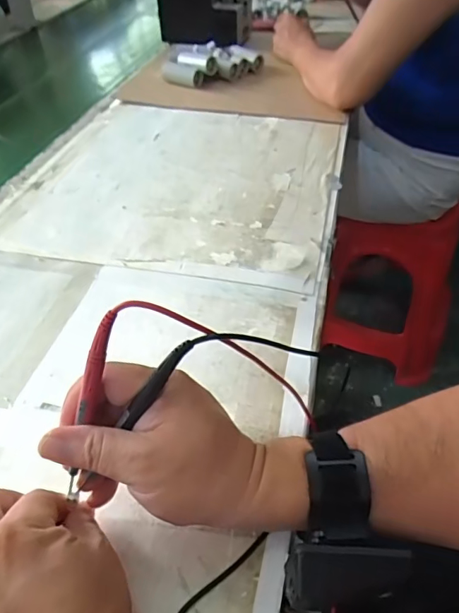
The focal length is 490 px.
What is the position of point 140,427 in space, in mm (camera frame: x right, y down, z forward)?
(-52, 70, 284)

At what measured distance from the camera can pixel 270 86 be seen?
94.2 cm

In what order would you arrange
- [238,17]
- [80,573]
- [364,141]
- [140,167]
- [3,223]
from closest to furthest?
[80,573] → [3,223] → [140,167] → [364,141] → [238,17]

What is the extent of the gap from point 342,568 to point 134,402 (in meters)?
0.150

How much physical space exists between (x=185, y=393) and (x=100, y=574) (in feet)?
0.338

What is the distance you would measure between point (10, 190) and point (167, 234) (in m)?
0.243

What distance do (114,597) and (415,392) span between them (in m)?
1.247

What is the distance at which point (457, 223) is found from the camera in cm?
107.2

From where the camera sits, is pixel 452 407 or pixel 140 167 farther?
pixel 140 167

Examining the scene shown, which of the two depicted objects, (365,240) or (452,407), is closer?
(452,407)

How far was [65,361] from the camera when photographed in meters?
0.443

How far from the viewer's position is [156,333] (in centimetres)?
47.5

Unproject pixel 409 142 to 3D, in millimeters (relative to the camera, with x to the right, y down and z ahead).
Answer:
(367, -334, 1002)

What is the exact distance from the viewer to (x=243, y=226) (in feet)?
1.963

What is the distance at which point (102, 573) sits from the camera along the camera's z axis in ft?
0.831

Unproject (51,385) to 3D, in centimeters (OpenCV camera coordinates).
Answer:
(-15.3, 6.8, 42.5)

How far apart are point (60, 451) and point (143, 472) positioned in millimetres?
51

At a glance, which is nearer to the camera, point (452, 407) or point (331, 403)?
point (452, 407)

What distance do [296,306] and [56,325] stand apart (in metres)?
0.235

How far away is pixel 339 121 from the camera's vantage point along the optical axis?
81.9 cm

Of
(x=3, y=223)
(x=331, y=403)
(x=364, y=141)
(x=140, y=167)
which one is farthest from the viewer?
(x=331, y=403)

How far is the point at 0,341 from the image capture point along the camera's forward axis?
0.464 meters

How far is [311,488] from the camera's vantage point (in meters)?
0.285
